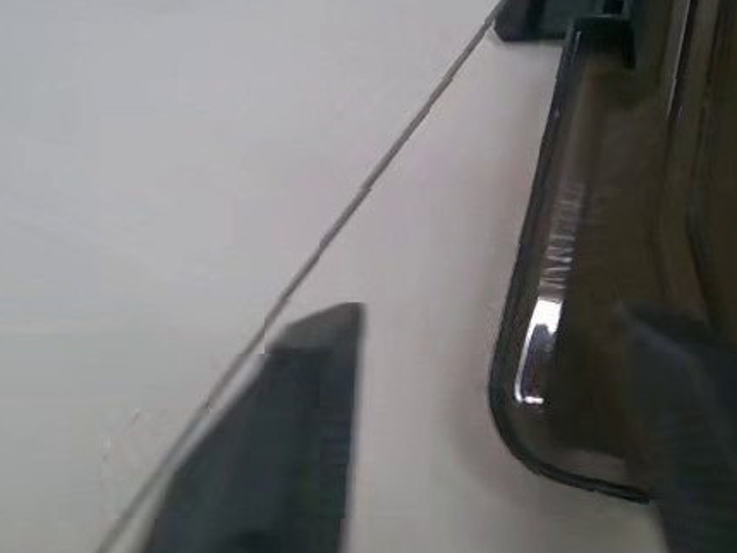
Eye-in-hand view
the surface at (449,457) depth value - 0.12 meters
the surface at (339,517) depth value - 0.10 meters
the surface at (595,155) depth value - 0.13 meters
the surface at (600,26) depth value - 0.13 meters
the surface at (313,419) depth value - 0.08 meters
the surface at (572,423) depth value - 0.11 meters
